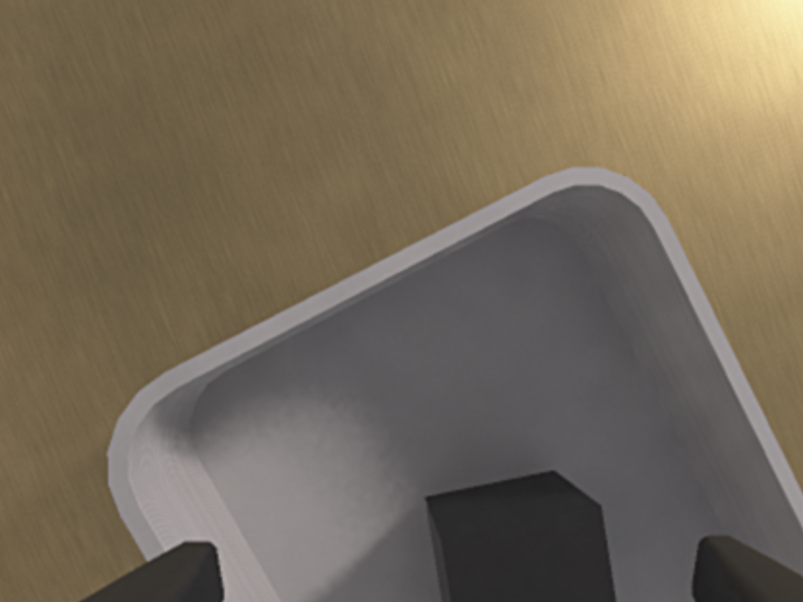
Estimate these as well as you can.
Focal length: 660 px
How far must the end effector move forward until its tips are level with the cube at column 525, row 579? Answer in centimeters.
5.0 cm more.
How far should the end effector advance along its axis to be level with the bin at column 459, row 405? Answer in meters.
0.105 m.
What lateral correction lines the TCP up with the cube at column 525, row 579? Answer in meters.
Should be 0.018 m right.
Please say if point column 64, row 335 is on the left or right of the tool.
Going by the photo, left.
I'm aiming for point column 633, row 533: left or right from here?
Right, that's it.
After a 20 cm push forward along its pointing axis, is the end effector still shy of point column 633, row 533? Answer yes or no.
No.
